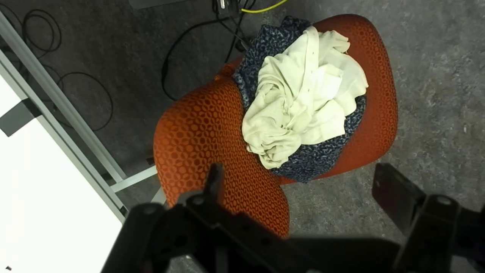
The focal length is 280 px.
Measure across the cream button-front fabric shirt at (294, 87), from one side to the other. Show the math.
Physical size: about 27.2 cm
Opposite edges: (277, 54), (322, 141)
Size in the image = sqrt((322 - 277)^2 + (141 - 54)^2) = 98 px
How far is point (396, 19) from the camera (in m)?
1.19
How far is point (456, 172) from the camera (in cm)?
140.6
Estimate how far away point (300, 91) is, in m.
0.69
